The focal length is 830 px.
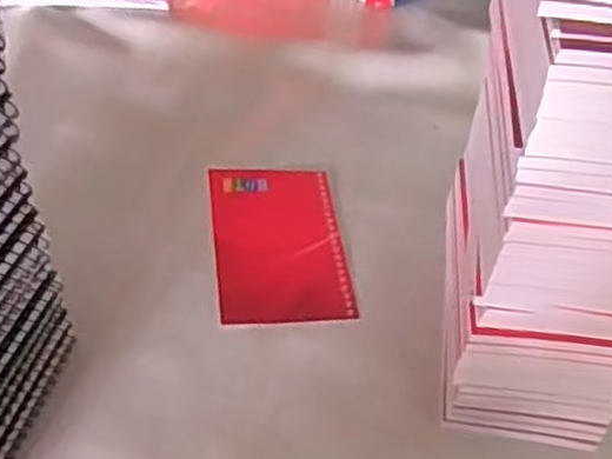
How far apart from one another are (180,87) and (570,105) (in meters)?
0.366

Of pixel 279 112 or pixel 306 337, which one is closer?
pixel 306 337

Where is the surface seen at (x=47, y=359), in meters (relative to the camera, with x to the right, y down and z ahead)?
(-0.131, 0.066, 0.425)

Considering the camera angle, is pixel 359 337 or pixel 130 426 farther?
pixel 359 337

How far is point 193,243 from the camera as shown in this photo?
1.657ft

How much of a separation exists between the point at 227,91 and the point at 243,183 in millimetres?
102

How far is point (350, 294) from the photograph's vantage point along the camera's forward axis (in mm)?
488

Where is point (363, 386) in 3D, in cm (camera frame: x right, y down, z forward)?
(3.1, 8.5, 44.8)

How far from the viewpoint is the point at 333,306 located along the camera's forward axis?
0.483m

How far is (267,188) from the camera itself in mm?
540

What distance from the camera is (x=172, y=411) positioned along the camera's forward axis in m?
0.429

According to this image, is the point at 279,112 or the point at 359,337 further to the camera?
the point at 279,112

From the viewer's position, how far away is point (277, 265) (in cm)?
49.9

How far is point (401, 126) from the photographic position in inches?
23.21

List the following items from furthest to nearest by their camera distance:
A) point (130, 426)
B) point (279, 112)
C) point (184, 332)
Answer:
point (279, 112), point (184, 332), point (130, 426)

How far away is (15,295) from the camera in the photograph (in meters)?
0.377

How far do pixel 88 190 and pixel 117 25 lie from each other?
0.616 feet

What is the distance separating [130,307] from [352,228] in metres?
0.146

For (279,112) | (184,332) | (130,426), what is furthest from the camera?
(279,112)

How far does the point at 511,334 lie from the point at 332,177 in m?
0.201

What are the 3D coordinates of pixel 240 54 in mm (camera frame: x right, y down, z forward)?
(-51, -136, 647)

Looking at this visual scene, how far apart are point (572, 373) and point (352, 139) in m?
0.241

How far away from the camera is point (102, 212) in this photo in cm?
51.1
